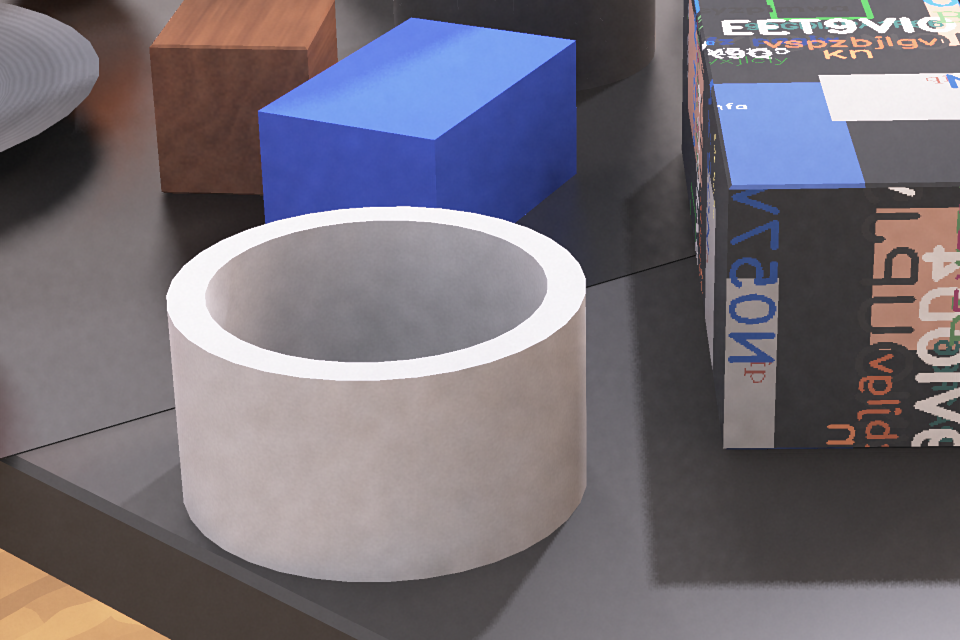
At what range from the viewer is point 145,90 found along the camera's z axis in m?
0.808

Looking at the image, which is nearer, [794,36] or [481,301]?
[481,301]

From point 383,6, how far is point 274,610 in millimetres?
397

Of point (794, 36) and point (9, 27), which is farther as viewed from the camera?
point (9, 27)

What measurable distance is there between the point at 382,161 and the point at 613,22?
16.5 cm

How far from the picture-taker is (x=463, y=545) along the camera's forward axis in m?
0.526

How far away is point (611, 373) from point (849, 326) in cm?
7.5

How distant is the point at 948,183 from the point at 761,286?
0.155 feet

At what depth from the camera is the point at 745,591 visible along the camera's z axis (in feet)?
1.701

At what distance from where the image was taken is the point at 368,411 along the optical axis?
508 mm

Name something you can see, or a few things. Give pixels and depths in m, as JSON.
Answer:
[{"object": "cube", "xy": [229, 85], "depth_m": 0.709}]

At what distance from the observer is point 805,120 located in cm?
58.1

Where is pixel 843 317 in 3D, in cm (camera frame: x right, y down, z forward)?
(8.2, -0.1, 55.8)

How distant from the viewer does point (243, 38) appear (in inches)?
27.95

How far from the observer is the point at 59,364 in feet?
2.047

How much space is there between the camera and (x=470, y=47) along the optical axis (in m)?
0.712

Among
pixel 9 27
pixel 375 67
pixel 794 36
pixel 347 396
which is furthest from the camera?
pixel 9 27

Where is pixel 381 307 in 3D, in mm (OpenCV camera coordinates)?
(-24, -3, 591)
